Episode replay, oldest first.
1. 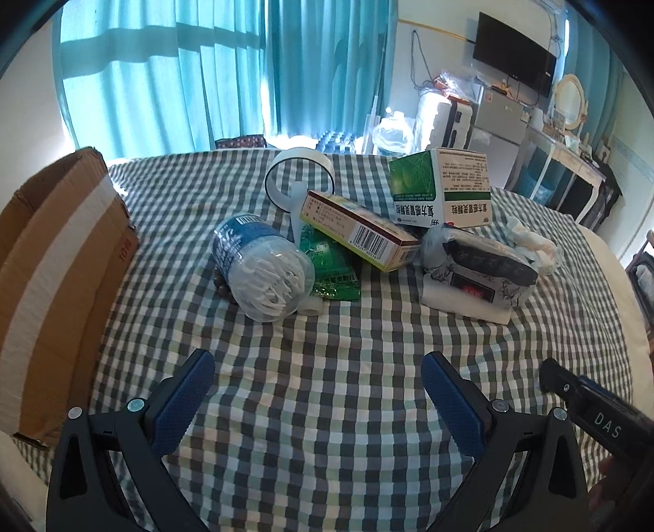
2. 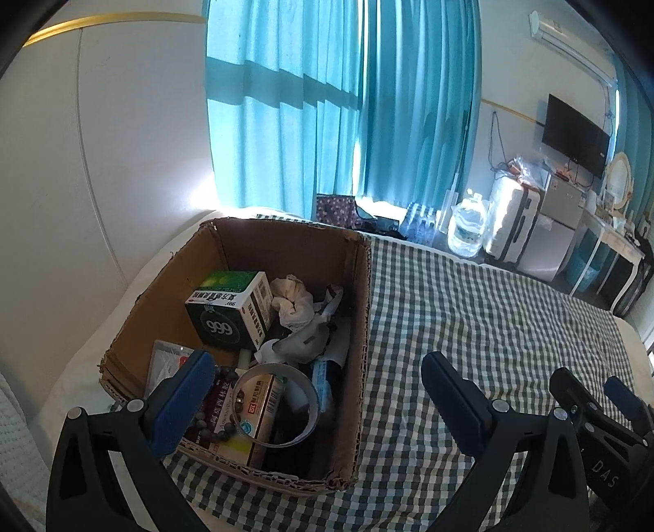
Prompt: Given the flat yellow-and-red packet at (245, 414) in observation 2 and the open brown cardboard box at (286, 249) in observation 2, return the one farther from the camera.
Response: The open brown cardboard box is the farther one.

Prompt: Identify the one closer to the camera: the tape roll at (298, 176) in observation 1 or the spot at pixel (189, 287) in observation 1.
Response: The spot at pixel (189, 287) in observation 1, by the look of it.

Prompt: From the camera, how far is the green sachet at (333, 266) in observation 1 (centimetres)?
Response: 23.7 centimeters from the camera.

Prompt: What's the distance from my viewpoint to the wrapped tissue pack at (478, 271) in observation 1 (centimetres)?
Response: The depth is 20.3 centimeters.

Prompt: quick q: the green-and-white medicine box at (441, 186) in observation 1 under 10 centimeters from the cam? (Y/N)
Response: N

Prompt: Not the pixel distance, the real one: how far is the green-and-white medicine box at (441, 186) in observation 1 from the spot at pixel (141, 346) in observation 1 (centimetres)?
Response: About 34.2 centimeters.

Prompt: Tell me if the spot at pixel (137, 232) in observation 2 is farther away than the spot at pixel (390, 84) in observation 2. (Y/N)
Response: N

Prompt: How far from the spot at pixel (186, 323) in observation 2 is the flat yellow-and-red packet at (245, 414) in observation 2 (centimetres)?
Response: Straight line: 13.6 centimeters.

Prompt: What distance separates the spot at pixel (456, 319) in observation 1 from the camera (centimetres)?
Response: Its depth is about 23.2 centimeters.

